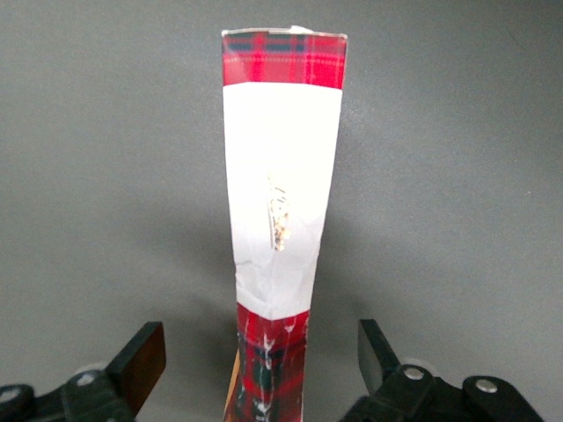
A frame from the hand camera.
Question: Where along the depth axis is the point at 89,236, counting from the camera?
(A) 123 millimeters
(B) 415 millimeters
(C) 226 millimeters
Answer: C

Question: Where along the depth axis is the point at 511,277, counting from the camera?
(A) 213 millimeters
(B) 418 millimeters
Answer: A

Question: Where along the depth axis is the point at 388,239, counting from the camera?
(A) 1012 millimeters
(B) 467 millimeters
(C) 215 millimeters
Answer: C

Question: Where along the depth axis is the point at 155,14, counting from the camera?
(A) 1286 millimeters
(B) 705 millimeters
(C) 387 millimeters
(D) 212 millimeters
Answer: D

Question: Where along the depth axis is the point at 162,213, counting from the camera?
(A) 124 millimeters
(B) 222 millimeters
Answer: B

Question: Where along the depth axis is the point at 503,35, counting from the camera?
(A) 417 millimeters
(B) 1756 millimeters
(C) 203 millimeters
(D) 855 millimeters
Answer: C

